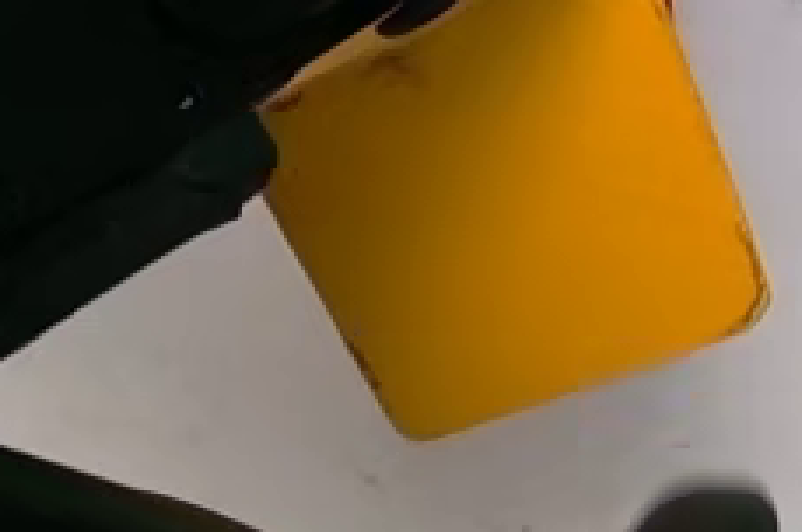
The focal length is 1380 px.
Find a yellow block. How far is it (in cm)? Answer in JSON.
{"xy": [523, 190], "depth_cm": 14.9}
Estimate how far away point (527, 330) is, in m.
0.16
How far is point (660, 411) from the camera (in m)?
0.28
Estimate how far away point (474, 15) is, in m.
0.14
